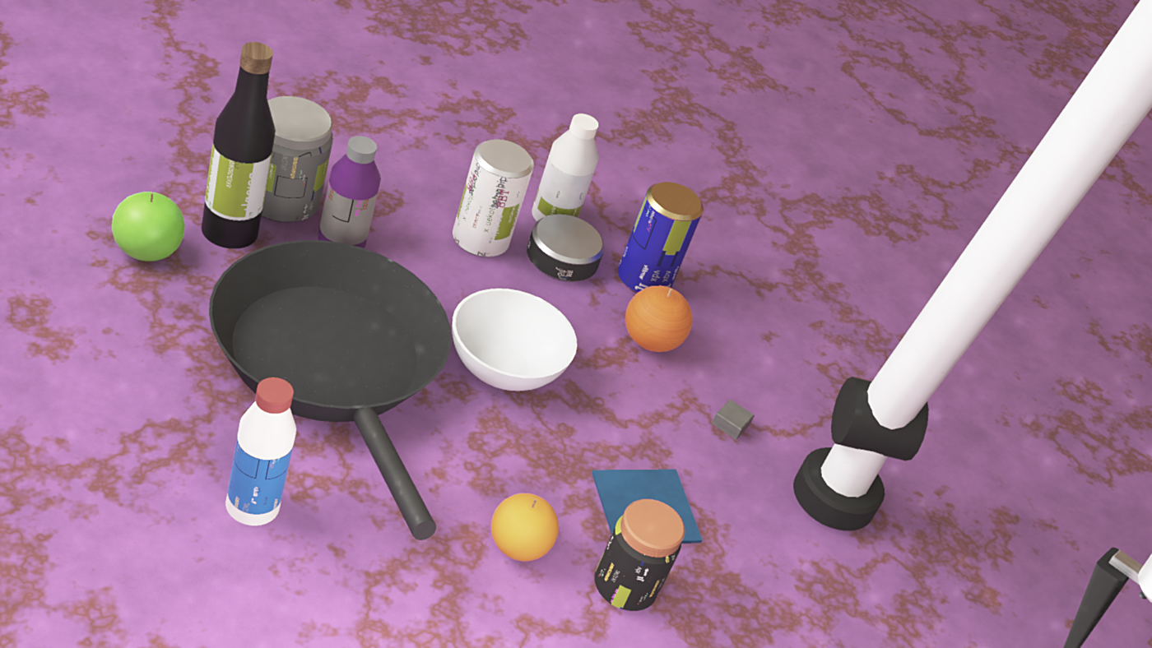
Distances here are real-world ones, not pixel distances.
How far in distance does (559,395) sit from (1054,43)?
1342 mm

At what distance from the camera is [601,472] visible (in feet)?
4.941

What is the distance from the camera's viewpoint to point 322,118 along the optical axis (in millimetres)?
1623

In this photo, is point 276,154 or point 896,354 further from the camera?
point 276,154

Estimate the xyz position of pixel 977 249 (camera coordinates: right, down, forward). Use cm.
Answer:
(33.9, -6.3, 128.4)

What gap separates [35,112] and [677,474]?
2.677 feet

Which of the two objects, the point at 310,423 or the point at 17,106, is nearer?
the point at 310,423

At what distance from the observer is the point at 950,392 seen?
175.6cm

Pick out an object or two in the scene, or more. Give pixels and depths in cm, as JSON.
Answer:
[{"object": "can", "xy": [660, 237], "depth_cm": 167.4}]

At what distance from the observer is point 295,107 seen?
5.328 feet

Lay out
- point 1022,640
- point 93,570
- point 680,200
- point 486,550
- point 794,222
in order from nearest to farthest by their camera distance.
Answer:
point 93,570
point 486,550
point 1022,640
point 680,200
point 794,222

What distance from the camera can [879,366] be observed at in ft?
5.760

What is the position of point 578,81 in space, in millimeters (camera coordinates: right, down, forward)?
(4, -325, 2031)

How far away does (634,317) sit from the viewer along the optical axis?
5.360ft

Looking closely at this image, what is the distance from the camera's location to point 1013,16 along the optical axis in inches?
99.96

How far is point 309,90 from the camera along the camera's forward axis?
1851 millimetres

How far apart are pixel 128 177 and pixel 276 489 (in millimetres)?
493

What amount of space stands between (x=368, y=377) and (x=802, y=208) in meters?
0.692
